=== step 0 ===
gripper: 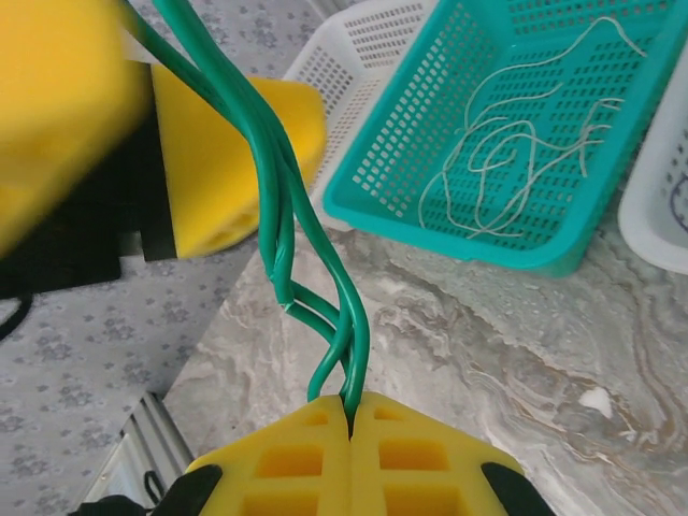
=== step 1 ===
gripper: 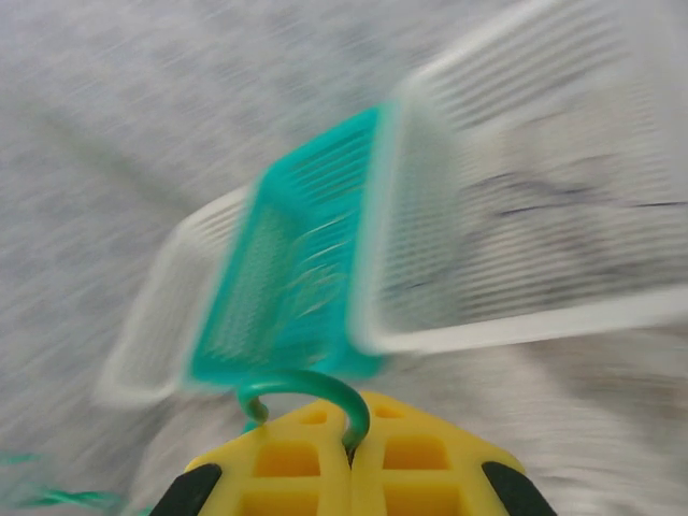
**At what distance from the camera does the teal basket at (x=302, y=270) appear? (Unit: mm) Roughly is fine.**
634

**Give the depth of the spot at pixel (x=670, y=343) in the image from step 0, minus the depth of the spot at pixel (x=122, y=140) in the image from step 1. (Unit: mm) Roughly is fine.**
-461

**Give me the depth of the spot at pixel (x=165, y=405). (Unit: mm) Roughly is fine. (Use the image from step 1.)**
721

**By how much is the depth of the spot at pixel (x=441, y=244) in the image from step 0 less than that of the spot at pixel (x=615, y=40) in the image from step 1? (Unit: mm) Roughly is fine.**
85

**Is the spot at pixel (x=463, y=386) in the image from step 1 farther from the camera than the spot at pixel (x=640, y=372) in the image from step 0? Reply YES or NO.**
YES.

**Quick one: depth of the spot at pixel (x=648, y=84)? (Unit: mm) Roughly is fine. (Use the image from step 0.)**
268

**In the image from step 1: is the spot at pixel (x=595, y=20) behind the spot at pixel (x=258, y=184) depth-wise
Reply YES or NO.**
NO.

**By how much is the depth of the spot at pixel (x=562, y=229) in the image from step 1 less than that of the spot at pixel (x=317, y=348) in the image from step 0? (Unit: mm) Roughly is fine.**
118

